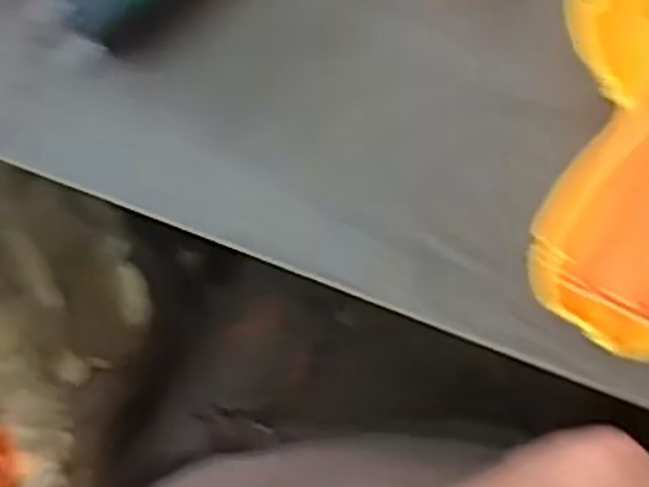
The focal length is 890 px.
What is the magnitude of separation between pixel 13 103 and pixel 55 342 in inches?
5.59

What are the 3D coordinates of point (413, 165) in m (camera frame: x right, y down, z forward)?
(0.026, -0.023, 0.264)

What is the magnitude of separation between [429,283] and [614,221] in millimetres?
55

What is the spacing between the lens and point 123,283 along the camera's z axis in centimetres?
42.5

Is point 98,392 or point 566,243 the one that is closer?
point 566,243

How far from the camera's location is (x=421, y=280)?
260mm

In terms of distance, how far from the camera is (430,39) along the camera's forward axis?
10.36 inches

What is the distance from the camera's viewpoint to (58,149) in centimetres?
26.8

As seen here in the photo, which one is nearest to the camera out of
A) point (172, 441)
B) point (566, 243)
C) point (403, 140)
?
point (566, 243)

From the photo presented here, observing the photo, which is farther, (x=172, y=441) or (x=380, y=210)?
(x=172, y=441)

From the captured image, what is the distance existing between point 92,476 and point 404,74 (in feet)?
0.740

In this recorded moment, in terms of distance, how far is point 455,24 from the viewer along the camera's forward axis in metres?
0.261

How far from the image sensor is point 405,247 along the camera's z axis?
262mm

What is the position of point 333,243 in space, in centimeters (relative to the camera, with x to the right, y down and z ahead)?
(0.3, 0.0, 26.6)

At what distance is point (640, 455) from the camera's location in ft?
0.712

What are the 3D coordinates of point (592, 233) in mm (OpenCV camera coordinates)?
(69, -3, 232)

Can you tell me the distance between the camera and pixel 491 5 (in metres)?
0.258

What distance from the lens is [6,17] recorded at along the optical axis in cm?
27.4

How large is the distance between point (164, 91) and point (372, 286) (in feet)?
0.282

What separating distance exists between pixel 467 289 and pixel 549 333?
1.00 inches

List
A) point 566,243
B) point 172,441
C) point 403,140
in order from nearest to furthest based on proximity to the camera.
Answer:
point 566,243
point 403,140
point 172,441

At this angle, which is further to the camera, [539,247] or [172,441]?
[172,441]

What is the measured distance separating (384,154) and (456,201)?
0.084ft
